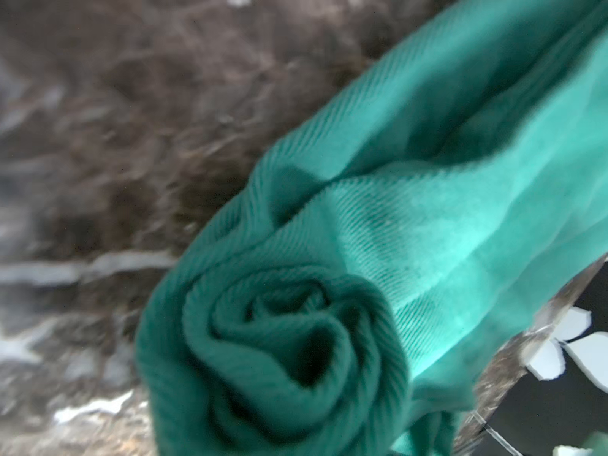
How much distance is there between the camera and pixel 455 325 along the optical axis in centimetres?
11.1

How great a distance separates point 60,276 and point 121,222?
0.018 m

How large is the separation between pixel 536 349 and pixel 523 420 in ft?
0.552

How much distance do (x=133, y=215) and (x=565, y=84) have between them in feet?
0.416

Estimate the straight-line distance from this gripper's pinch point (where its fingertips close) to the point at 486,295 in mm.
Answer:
91

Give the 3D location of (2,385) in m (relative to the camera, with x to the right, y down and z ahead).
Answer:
(-0.074, 0.036, 0.060)

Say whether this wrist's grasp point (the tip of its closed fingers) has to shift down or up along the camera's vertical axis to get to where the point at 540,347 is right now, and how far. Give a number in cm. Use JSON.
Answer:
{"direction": "down", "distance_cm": 13.8}

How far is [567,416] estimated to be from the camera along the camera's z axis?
0.462m

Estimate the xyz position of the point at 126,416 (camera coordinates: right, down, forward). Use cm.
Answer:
(-5.8, 5.7, 8.2)

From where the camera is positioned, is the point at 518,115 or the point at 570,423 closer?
the point at 518,115

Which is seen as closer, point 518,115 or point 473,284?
point 518,115

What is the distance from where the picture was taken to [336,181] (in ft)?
0.236

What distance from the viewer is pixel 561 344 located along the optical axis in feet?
1.547

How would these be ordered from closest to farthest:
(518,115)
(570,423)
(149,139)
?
(149,139), (518,115), (570,423)

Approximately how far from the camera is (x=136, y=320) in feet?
0.231

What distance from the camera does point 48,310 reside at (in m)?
0.058

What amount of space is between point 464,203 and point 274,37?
0.069 m

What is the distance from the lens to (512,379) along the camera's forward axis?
437 millimetres

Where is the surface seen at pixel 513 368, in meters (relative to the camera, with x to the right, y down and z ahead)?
(0.316, 0.198, 0.401)

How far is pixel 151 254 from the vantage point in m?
0.065

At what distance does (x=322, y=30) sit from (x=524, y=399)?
0.684 metres

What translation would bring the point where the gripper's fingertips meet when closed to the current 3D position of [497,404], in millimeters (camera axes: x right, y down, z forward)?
(342, 240, 369)

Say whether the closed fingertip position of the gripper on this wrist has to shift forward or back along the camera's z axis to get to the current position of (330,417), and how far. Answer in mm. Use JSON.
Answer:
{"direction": "back", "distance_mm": 37}

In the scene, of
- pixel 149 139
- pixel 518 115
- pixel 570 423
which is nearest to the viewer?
pixel 149 139

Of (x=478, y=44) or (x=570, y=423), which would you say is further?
(x=570, y=423)

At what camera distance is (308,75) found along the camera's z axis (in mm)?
67

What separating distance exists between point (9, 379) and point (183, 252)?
49mm
